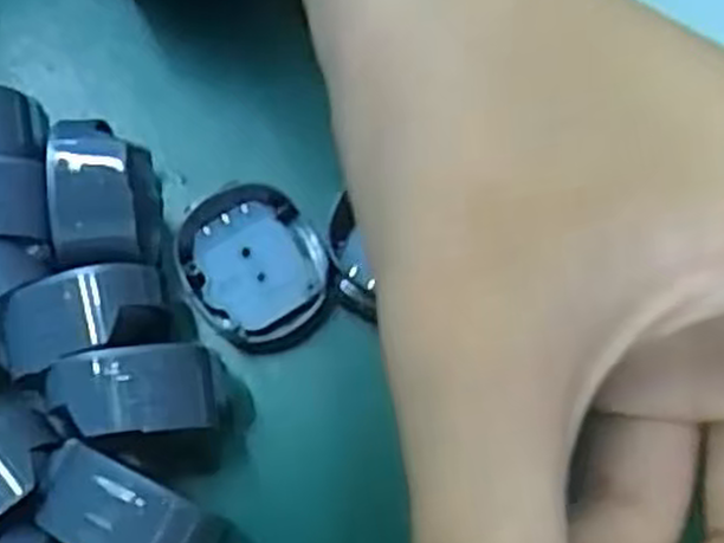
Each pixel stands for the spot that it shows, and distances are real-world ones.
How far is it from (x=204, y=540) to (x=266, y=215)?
0.058m

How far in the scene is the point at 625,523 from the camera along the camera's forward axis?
0.119m

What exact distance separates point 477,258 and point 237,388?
8.4 cm

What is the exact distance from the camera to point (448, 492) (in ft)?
0.302

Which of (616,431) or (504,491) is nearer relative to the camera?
(504,491)

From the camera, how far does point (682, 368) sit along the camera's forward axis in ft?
0.406

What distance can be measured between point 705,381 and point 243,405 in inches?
3.25

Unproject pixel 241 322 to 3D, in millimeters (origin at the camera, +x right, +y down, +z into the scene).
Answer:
(-21, 9, 164)

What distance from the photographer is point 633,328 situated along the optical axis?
0.099 meters

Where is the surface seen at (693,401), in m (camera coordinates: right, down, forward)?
(0.045, 0.018, 0.124)

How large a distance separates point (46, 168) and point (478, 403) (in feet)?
0.318

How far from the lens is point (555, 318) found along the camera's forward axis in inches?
3.74

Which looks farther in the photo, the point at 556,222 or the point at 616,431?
the point at 616,431

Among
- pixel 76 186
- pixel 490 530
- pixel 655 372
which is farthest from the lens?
pixel 76 186

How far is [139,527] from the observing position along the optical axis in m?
0.137

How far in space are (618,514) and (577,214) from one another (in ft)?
0.148

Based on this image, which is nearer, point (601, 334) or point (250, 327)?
point (601, 334)

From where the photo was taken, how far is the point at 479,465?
9.1 centimetres

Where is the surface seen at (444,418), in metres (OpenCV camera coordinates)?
(0.008, 0.015, 0.093)

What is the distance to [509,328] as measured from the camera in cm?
9.3

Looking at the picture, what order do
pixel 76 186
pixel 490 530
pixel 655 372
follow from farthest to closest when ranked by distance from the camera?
pixel 76 186, pixel 655 372, pixel 490 530

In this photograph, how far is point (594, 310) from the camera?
0.098 m
